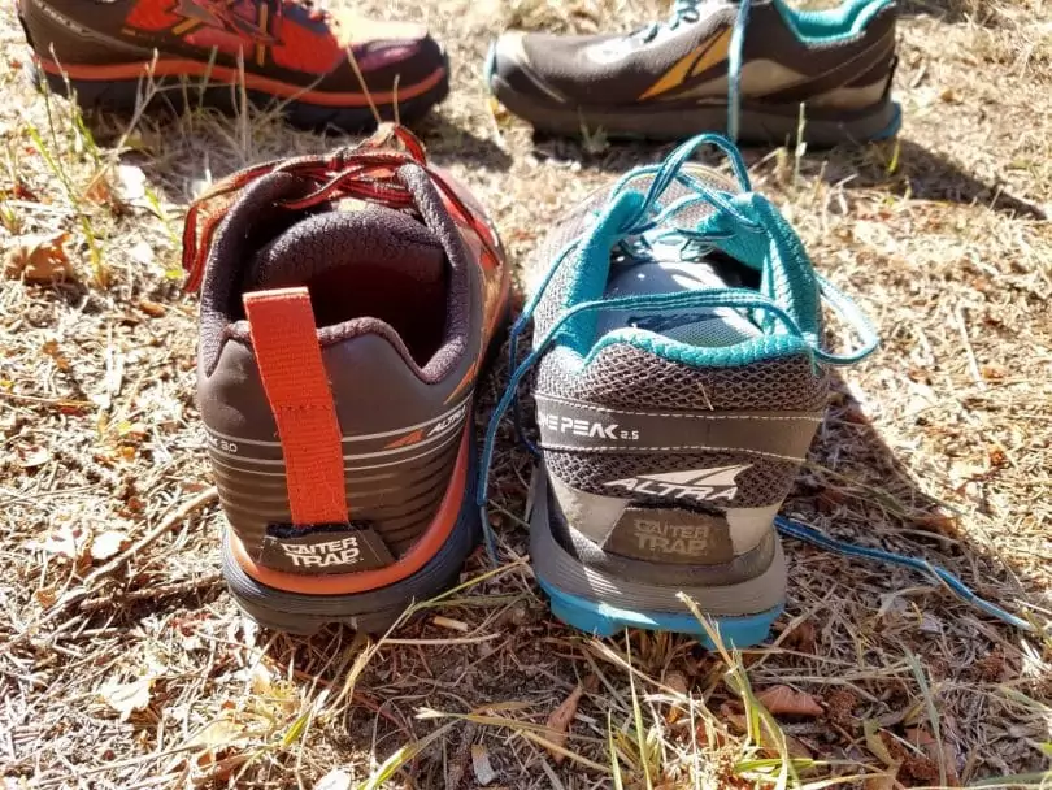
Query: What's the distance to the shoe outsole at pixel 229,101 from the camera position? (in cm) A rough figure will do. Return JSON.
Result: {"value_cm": 76}
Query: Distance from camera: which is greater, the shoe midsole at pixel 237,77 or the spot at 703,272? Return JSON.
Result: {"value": "shoe midsole at pixel 237,77"}
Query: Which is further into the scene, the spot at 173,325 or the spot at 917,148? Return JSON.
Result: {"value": "spot at 917,148"}
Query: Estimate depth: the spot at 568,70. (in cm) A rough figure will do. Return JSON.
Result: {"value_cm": 75}
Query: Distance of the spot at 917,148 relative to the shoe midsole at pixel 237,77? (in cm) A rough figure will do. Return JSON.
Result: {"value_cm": 42}
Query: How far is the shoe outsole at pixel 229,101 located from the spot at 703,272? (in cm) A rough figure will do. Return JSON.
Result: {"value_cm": 35}
